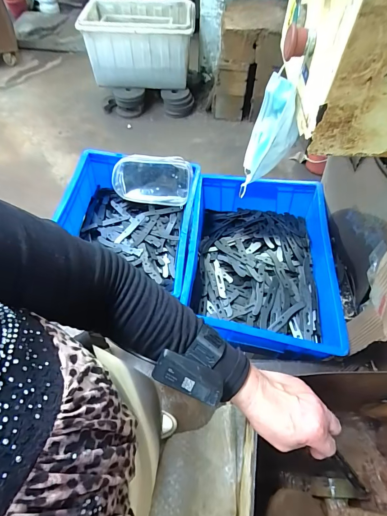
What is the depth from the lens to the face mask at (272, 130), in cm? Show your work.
Opposite edges: (283, 64), (242, 197)
True size parallel to the image plane ≈ 22.6 cm
Size in pixels = √((283 − 242)² + (197 − 64)²) = 139 px
Focal length ≈ 300 px
Depth = focal length × true size ÷ size in pixels = 300 × 22.6 ÷ 139 = 48.8 cm
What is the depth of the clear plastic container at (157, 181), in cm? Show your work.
Opposite edges: (112, 175), (191, 183)
True size parallel to the image plane ≈ 20.4 cm
Size in pixels = √((191 − 112)² + (183 − 175)²) = 79 px
Depth = focal length × true size ÷ size in pixels = 300 × 20.4 ÷ 79 = 77.5 cm
